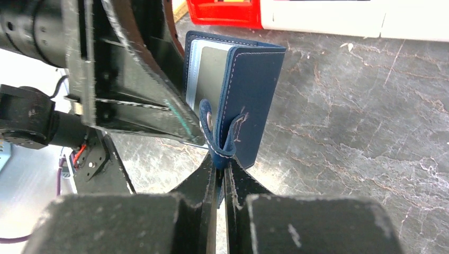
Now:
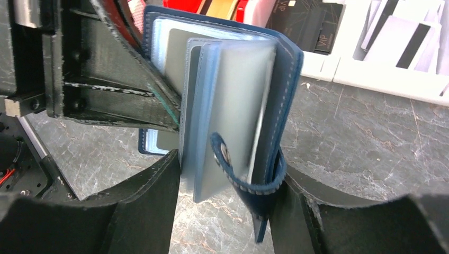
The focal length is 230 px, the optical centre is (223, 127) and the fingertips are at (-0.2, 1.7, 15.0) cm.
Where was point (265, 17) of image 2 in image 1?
out of view
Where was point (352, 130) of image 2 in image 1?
[410, 102]
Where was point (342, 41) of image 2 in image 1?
out of view
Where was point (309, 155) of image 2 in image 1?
[343, 136]
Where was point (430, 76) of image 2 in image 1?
out of view
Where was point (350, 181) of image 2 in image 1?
[398, 172]
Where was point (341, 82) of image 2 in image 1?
[395, 36]
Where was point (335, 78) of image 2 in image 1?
[382, 35]
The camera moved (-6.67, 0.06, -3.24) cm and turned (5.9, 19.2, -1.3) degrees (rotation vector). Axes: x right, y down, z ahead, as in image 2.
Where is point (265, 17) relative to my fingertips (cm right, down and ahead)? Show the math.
Match in image 1: out of view, so can't triangulate
Estimated depth ~ 32.7 cm
Right of the camera ~ 6.1 cm
Down from the camera ~ -15.9 cm
Offset = (right, down, depth) - fingertips = (6.1, -15.9, 32.7) - (-0.2, 1.7, 15.0) = (6.3, -17.6, 17.7) cm
Would the fingertips close on that exact spot? no
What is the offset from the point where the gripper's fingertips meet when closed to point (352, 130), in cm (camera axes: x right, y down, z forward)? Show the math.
Match in image 1: (410, 102)
Lens distortion: small
With the camera's turn undone = (410, 102) rotated by (-5.9, -19.2, 1.3) degrees = (306, 131)
Parallax in x = 306 - 352 = -46 px
Pixels from centre = 306 - 223 = 83 px
Depth = (focal length * move right - pixels from centre * move ahead) / parallax = (230 * (-6.67) - 83 * (-3.24)) / (-46) = (-1534.1 - (-268.92)) / (-46) = -1265.18 / (-46) = 27.5 cm
Right of the camera = (x - centre x) * depth / focal length = (352 - 223) * 27.5 / 230 = 15.4 cm
Down from the camera = (y - centre y) * depth / focal length = (130 - 127) * 27.5 / 230 = 0.4 cm
Offset = (right, down, depth) - fingertips = (15.4, 0.4, 27.5) - (-0.2, 1.7, 15.0) = (15.6, -1.3, 12.5) cm
Would the fingertips close on that exact spot? no
